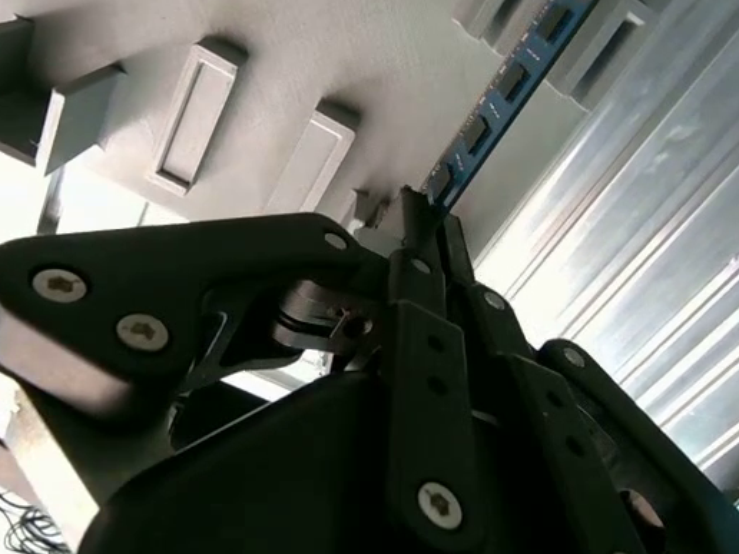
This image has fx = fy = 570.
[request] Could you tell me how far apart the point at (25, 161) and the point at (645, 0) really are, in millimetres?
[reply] 221
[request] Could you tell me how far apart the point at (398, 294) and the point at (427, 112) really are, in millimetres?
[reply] 125
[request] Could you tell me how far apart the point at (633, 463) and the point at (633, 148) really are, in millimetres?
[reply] 158
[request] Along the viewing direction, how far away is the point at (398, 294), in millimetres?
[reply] 110
